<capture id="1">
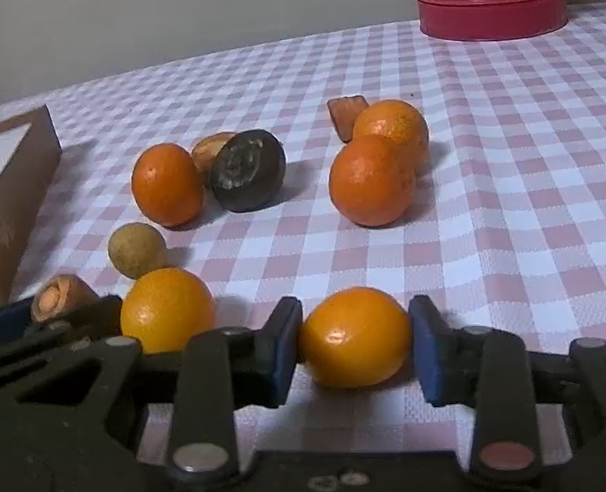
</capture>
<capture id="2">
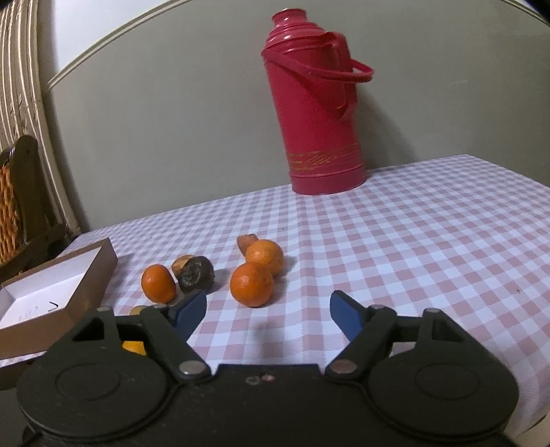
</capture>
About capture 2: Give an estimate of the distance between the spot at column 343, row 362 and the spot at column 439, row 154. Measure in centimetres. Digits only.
63.3
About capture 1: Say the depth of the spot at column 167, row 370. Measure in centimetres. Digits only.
9.5
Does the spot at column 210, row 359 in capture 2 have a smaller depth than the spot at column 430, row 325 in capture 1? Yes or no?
no
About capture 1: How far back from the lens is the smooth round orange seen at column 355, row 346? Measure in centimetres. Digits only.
12.7
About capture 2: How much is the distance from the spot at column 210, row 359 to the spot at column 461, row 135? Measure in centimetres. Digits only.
68.9
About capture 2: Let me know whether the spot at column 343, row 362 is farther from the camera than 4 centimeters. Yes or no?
yes
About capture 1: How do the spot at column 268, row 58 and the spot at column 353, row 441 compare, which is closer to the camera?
spot at column 353, row 441
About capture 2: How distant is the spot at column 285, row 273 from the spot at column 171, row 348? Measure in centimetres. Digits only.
18.9
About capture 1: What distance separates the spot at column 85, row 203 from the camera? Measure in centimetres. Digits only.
31.0
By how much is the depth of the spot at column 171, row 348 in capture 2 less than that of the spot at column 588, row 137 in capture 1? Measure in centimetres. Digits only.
17.5
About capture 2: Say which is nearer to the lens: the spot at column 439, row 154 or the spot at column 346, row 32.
spot at column 346, row 32
